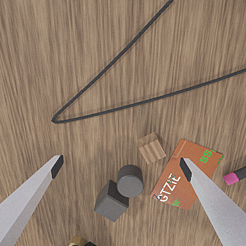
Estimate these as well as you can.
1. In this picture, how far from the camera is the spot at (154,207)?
22.1 cm.
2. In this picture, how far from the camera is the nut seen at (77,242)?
23.5 cm.
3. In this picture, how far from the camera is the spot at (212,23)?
15.3 cm.
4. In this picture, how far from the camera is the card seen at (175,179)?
20.6 cm.
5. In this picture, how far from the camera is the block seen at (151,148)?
17.2 cm.
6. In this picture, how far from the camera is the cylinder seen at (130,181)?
18.3 cm.
